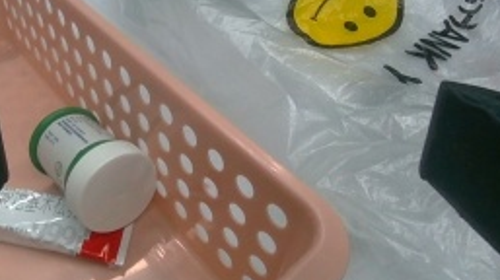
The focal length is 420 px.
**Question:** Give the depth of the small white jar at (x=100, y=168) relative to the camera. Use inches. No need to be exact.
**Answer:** about 7 inches

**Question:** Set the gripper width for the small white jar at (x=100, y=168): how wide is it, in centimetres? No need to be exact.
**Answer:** about 3 centimetres

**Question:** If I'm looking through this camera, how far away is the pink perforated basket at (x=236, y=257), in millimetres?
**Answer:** about 168 millimetres

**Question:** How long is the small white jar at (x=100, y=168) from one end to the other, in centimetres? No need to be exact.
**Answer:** about 6 centimetres

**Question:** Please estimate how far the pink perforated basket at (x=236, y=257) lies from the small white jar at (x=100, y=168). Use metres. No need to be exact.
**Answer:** about 0.07 metres

